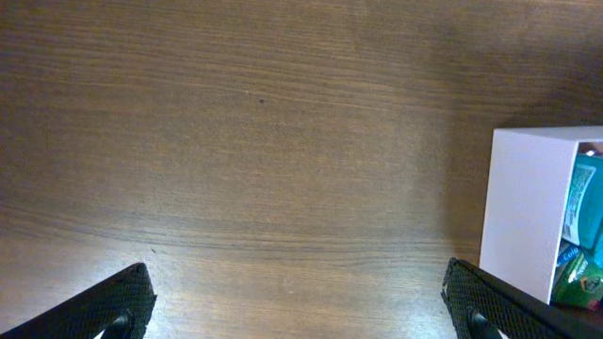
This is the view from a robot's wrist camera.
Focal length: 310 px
Can you tell me the distance from the gripper's fingers to the green-and-white Dettol soap pack? Roughly is fine. Say it as you would aloud. Answer: twenty-three centimetres
